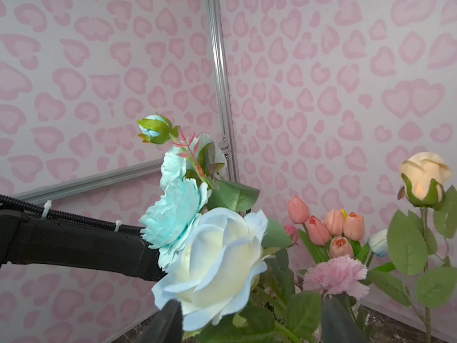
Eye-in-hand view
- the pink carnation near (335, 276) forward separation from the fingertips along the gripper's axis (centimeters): 14
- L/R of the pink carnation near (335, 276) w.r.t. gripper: right
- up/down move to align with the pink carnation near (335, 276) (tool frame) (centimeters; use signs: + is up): -14
